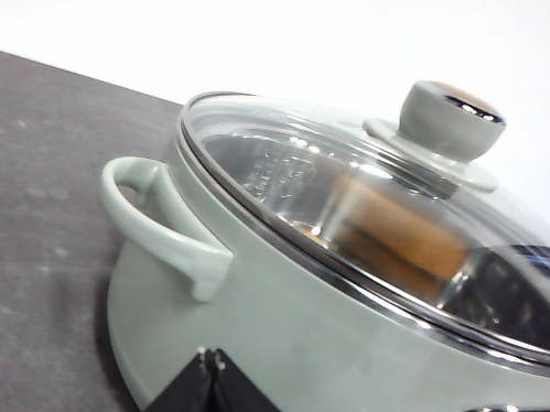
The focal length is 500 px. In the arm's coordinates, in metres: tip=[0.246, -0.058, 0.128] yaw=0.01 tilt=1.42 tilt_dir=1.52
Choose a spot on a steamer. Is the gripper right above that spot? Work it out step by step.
Steamer: at (313, 331)
Where the gripper would land: below the image
Error right in the image ≈ 0.043 m
Error up in the image ≈ 0.045 m
Image right, in the arm's axes = (cos(yaw), sin(yaw)) = (cos(0.01), sin(0.01)) = (1.000, 0.010)
Image up, in the arm's axes = (-sin(yaw), cos(yaw)) = (-0.010, 1.000)
Move = error right × image right + error up × image up = 0.043 × (1.000, 0.010) + 0.045 × (-0.010, 1.000) = (0.043, 0.045) m
New position = tip + move = (0.246, -0.058) + (0.043, 0.045) = (0.289, -0.013) m
Length of the move = √(0.043² + 0.045²) = 0.062 m
Lined up (within 0.02 m)? 0.062 ≥ 0.02, so no
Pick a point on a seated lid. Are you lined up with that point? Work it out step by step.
Seated lid: at (423, 154)
Where the gripper would land: below the image
Error right in the image ≈ 0.086 m
Error up in the image ≈ 0.125 m
Image right, in the arm's axes = (cos(yaw), sin(yaw)) = (cos(0.01), sin(0.01)) = (1.000, 0.010)
Image up, in the arm's axes = (-sin(yaw), cos(yaw)) = (-0.010, 1.000)
Move = error right × image right + error up × image up = 0.086 × (1.000, 0.010) + 0.125 × (-0.010, 1.000) = (0.085, 0.126) m
New position = tip + move = (0.246, -0.058) + (0.085, 0.126) = (0.331, 0.068) m
Length of the move = √(0.085² + 0.126²) = 0.152 m
Lined up (within 0.02 m)? 0.152 ≥ 0.02, so no
